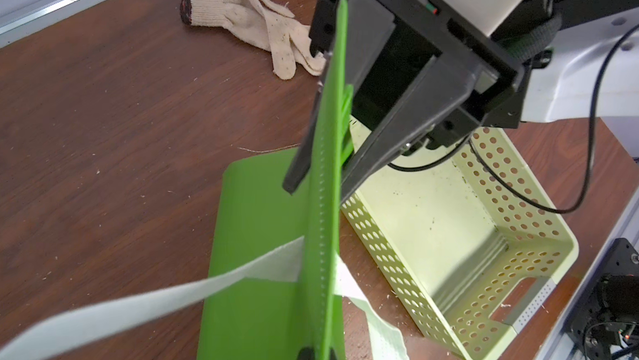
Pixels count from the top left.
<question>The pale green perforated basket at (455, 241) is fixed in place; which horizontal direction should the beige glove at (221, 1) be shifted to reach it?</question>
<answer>right</answer>
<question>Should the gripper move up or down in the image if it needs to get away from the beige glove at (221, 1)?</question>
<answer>down</answer>
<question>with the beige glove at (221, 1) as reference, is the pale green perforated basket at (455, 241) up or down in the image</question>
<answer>down</answer>
